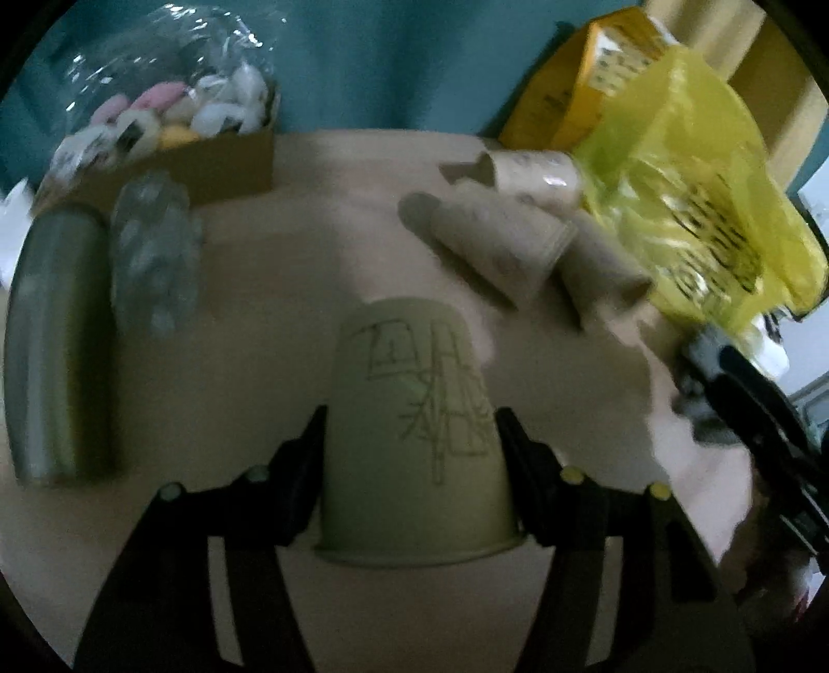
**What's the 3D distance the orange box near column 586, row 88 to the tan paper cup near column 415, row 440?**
34.6cm

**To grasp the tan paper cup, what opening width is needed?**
5.0cm

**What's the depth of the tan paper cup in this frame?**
7.6cm

